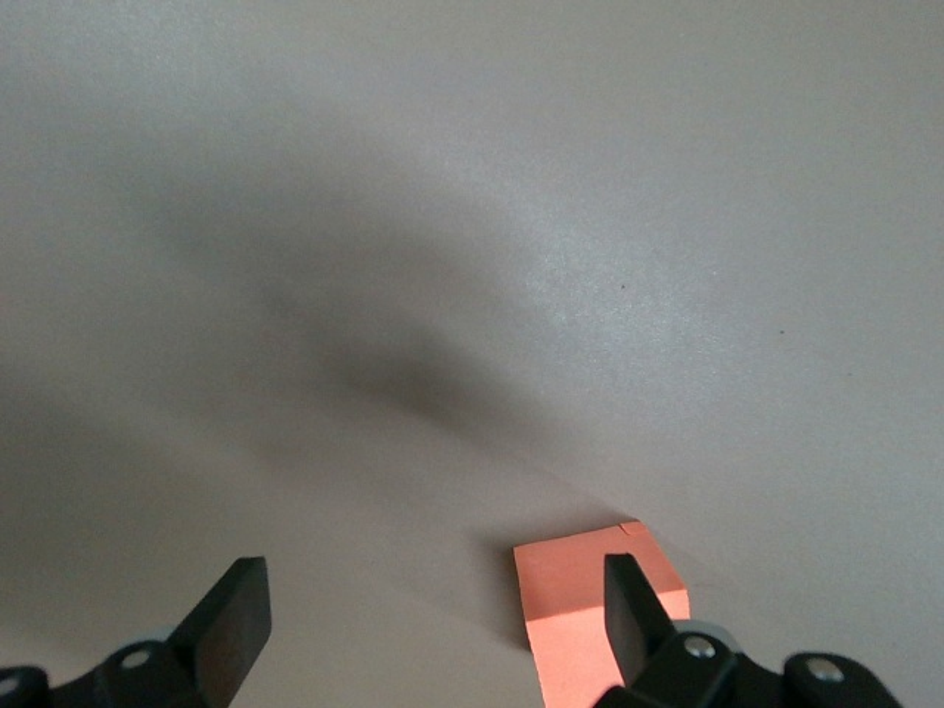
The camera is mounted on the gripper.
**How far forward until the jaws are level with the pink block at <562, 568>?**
The pink block at <562, 568>: 7.4 centimeters.

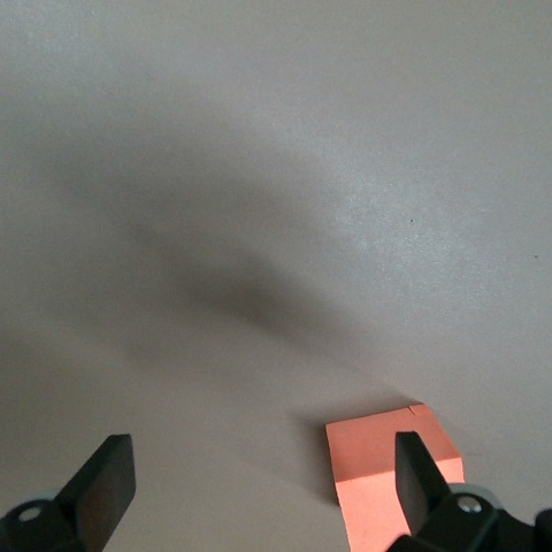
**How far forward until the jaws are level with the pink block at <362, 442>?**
The pink block at <362, 442>: 7.3 centimeters.

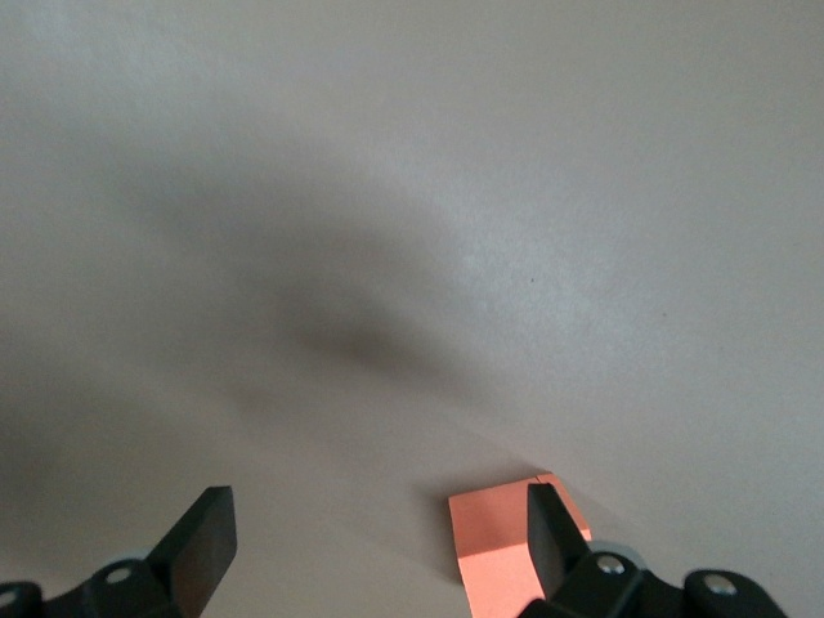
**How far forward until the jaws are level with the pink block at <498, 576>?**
The pink block at <498, 576>: 5.5 centimeters.

